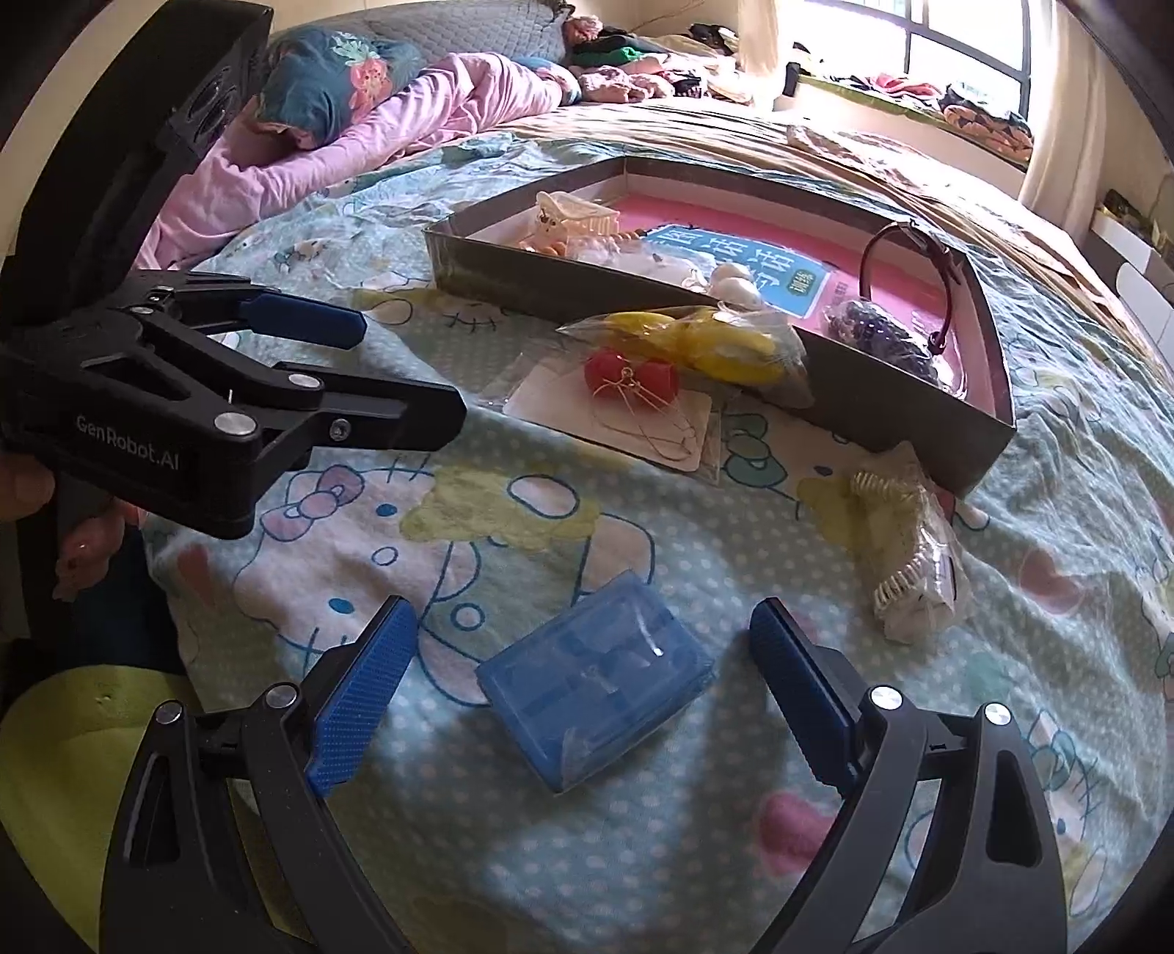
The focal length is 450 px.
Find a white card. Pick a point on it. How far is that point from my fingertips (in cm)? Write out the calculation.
Where the fingertips would meet: pixel (586, 606), depth ≈ 12.9 cm
White card: pixel (565, 401), depth ≈ 15.8 cm
Ahead = object depth − fingertip depth = 15.8 − 12.9 = 2.9 cm
Right of the fingertips ≈ -0.7 cm
Down from the fingertips ≈ -6.5 cm
Distance = √(ahead² + right² + down²) = √(2.9² + (-0.7)² + (-6.5)²) = 7.2 cm
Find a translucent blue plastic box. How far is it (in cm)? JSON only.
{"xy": [594, 672], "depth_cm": 8.2}
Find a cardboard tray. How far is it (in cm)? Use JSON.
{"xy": [916, 434], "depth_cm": 12.9}
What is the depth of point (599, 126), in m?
0.696
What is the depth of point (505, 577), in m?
0.120
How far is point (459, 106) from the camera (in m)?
0.742
